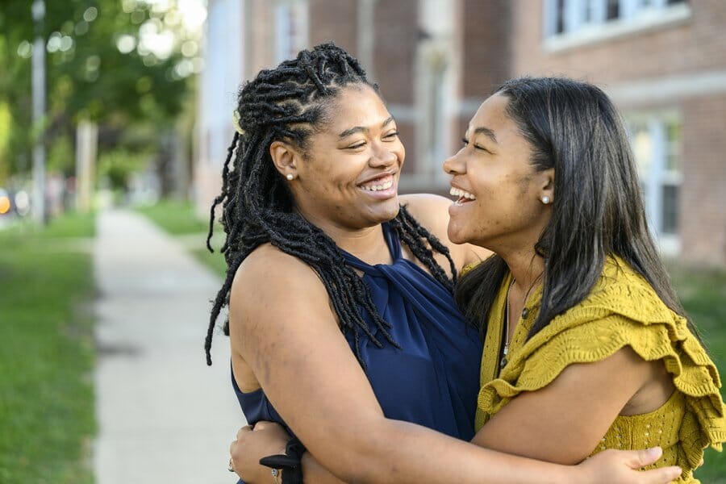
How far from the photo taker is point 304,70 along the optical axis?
2.59 meters

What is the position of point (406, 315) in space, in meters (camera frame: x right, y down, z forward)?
(0.11, 0.19, 2.56)

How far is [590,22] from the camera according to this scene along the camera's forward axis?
1538 centimetres

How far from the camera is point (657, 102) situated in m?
13.7

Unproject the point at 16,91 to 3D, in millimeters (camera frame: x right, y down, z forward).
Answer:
(-7826, -3398, 22734)

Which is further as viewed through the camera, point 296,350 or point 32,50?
point 32,50

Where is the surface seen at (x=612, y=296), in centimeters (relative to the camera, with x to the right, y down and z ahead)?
(52, 11, 211)

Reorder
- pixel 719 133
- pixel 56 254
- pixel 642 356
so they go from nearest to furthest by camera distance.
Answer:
pixel 642 356 → pixel 719 133 → pixel 56 254

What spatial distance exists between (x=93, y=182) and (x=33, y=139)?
3898cm

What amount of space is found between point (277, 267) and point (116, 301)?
34.4 feet

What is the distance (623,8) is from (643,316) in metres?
13.3

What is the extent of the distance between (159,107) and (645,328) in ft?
45.3

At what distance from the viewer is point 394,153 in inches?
102

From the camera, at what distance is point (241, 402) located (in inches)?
103

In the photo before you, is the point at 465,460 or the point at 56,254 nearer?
the point at 465,460

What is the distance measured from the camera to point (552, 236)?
229cm

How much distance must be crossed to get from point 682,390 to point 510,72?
49.9 feet

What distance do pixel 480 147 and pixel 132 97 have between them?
13.2 metres

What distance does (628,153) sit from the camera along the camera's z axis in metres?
2.28

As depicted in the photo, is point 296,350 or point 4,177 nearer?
point 296,350

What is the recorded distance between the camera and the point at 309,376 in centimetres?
218

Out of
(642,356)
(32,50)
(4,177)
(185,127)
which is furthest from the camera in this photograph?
(185,127)

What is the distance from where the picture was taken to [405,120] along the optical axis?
22.4m
